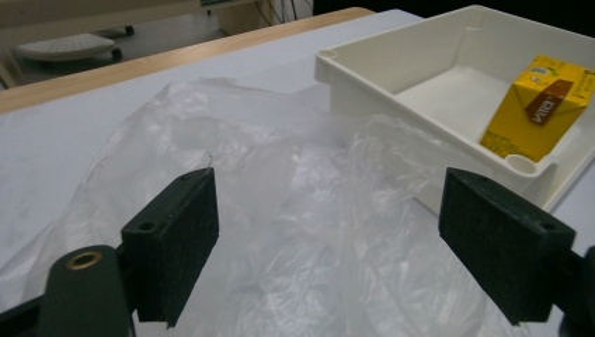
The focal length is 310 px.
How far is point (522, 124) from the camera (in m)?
0.198
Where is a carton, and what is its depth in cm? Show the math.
Location: (536, 108)
Edges: (511, 86), (565, 130)
Apparent size = √((565 − 511)² + (130 − 86)²) = 70 px
True size ≈ 4.1 cm
Depth = focal length × true size / apparent size = 310 × 4.1 / 70 = 18.2 cm
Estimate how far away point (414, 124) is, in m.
0.216
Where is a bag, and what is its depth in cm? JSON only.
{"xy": [295, 211], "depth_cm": 23.9}
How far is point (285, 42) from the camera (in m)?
0.476
